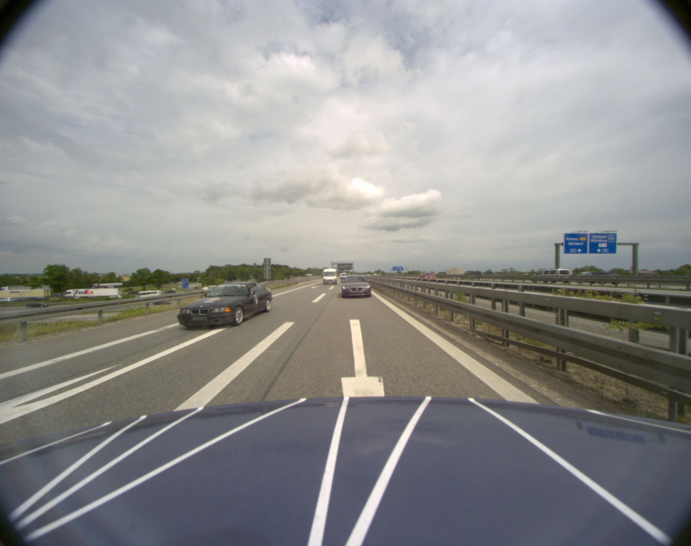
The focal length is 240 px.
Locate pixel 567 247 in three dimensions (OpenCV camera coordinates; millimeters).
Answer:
(42432, -5498, 46671)

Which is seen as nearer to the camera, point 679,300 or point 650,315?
point 650,315

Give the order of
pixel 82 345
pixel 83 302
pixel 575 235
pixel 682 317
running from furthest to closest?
pixel 83 302 > pixel 575 235 > pixel 82 345 > pixel 682 317

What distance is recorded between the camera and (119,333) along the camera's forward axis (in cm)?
749

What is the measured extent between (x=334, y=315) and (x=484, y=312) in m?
6.34

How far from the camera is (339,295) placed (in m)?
18.5

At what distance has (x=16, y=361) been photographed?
16.9ft

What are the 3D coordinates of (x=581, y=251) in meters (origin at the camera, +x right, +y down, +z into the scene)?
(45.12, -4.69, 46.65)

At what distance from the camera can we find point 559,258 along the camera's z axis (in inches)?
1846

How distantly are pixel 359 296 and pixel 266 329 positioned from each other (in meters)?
10.6

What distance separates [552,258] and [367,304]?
52.3m

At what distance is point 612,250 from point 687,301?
4935cm

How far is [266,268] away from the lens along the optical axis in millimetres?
29457

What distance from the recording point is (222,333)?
7176mm

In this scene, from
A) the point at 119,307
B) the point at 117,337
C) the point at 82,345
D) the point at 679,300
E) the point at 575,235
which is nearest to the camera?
the point at 82,345

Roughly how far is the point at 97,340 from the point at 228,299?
3455 millimetres

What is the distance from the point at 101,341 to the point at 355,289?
486 inches

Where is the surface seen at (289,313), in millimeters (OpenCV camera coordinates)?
(-2552, 1646, 10698)

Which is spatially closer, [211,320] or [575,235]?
[211,320]

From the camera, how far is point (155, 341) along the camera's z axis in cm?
652

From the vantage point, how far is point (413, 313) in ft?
33.5

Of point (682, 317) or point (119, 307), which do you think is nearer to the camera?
point (682, 317)

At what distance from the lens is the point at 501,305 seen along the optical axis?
4.87m
